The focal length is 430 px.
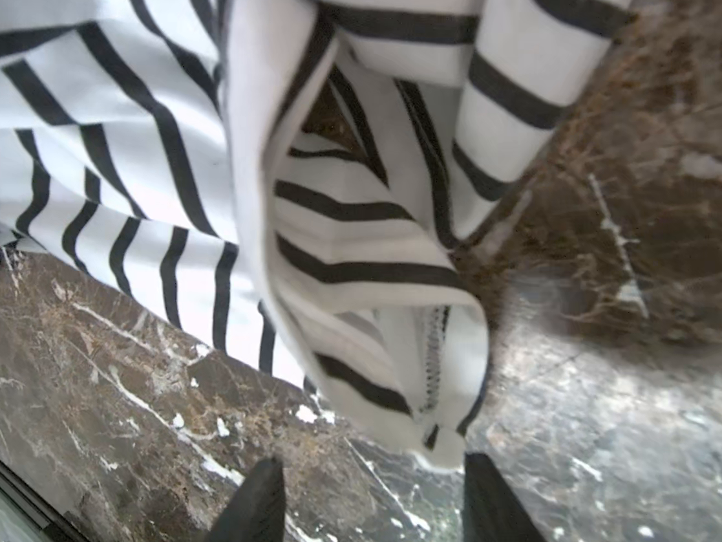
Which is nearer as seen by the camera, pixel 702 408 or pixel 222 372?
pixel 702 408

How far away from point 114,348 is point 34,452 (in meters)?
0.246

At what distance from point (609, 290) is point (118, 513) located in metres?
0.377

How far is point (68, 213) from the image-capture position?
0.166 m

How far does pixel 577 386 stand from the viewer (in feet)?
0.390

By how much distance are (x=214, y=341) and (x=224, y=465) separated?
87mm

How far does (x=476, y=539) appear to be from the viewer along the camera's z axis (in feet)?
0.286

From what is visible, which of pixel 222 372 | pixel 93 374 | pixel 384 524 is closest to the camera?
pixel 384 524

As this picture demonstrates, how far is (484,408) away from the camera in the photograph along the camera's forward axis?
0.451 feet

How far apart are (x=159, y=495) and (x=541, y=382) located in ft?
0.873

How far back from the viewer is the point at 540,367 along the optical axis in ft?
0.404

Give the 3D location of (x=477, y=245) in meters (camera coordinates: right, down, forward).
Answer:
(0.033, -0.007, 0.122)

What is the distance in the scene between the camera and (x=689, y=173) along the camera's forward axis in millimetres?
90

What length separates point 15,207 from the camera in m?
0.162

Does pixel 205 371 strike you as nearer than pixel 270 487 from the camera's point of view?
No

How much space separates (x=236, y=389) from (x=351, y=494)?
0.223 feet

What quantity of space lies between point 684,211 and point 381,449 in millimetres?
123

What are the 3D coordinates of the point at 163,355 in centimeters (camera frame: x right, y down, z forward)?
(-10.4, 4.1, 23.7)

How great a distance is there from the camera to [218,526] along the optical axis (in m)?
0.078

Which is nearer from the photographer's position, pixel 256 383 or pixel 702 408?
pixel 702 408

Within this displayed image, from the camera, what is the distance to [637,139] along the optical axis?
93 mm

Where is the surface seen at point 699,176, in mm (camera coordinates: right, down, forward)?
(72, -19, 90)

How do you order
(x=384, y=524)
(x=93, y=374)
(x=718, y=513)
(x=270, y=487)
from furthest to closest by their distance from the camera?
(x=93, y=374) > (x=384, y=524) > (x=718, y=513) > (x=270, y=487)
